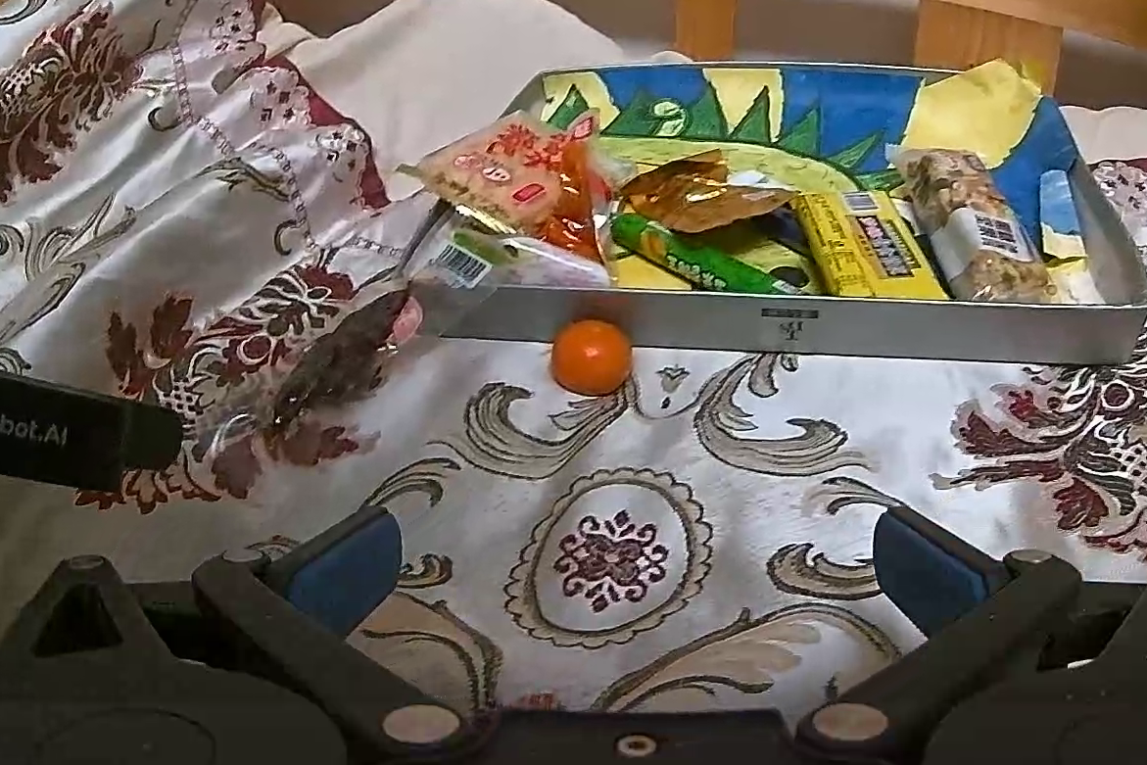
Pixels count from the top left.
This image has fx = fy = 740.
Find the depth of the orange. 29.7 cm
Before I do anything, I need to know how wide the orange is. 3.4 cm
